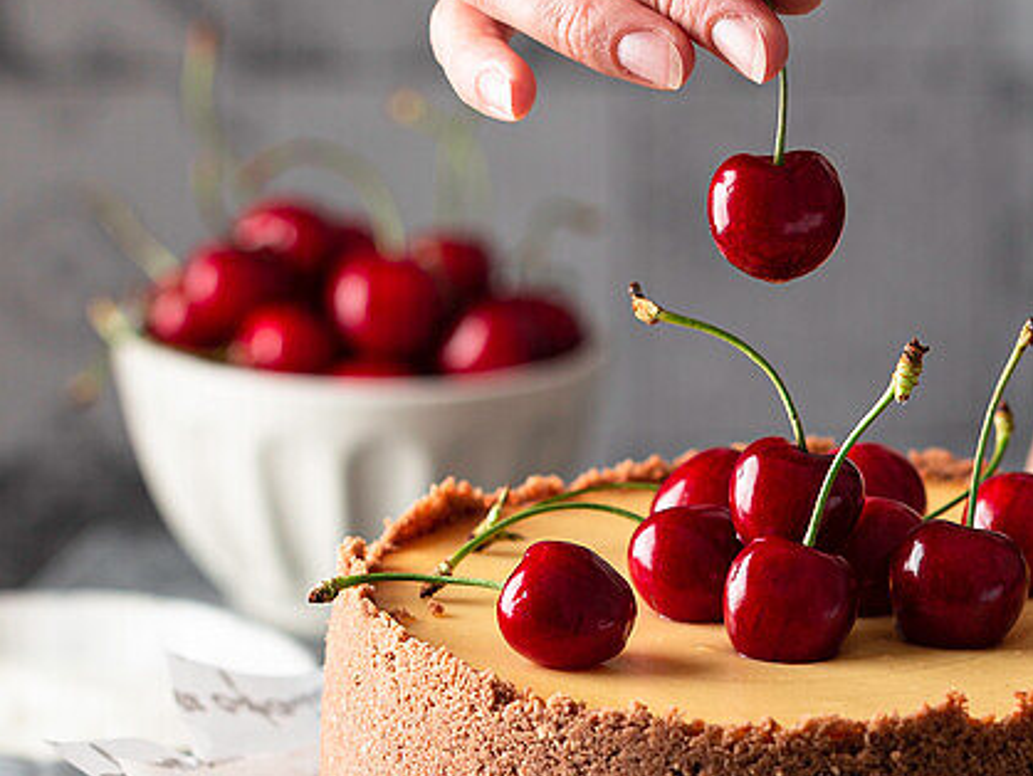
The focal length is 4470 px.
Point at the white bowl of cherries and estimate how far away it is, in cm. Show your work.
Pixel: (329, 376)
Endpoints: (122, 396), (601, 349)
Size in the image = √((601 - 122)² + (396 - 349)²) = 481 px
Actual size ≈ 13.5 cm
Distance = focal length · actual size / size in the image = 4470 · 13.5 / 481 = 125.5 cm
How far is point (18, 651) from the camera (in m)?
1.14
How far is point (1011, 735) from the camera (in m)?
0.78
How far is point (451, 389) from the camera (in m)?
1.23
